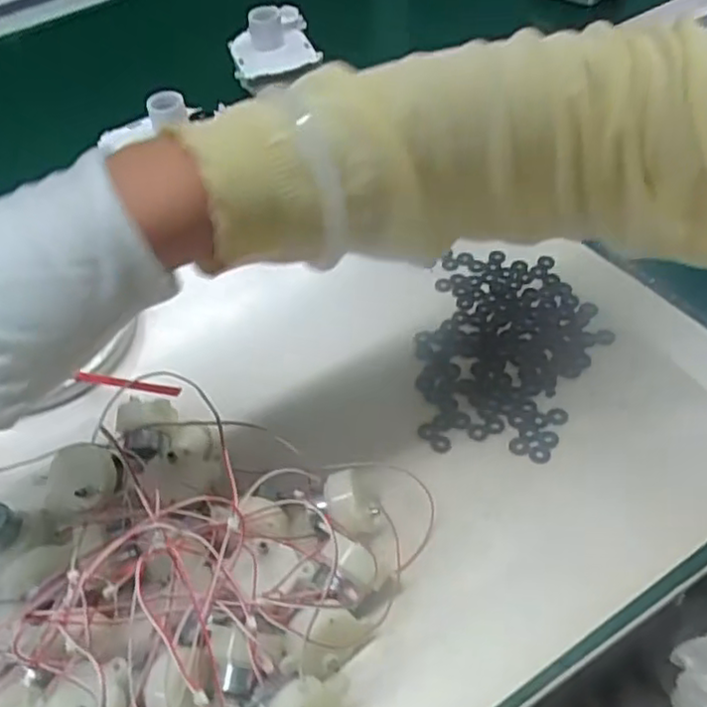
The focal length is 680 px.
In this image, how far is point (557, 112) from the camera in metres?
0.277

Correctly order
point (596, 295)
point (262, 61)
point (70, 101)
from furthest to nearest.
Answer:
point (70, 101) > point (262, 61) > point (596, 295)

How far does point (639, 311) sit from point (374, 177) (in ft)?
0.758

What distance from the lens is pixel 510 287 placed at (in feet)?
1.434

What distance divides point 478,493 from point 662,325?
0.158 metres

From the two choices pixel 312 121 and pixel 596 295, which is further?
pixel 596 295

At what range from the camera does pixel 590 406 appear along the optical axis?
1.235 ft

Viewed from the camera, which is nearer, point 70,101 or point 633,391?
point 633,391

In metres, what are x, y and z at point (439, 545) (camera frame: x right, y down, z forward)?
(0.042, 0.095, 0.325)

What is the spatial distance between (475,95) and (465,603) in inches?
8.55

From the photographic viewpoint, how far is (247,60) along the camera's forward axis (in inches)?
22.77

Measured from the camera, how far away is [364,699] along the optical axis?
10.97 inches

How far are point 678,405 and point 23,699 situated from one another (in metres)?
0.349

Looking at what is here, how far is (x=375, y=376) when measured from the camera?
0.394m

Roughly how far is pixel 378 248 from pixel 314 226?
0.116ft

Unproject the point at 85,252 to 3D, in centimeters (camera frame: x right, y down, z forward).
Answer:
(-9.0, -3.3, 22.6)

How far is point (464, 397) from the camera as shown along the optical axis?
15.10 inches

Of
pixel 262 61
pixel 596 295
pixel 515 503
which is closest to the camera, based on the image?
pixel 515 503

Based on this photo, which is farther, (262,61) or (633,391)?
(262,61)

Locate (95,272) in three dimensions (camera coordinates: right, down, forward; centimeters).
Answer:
(-8.7, -2.6, 22.7)

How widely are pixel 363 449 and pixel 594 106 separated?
0.617 ft

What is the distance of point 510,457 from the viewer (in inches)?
14.07

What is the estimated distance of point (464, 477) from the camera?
0.350m
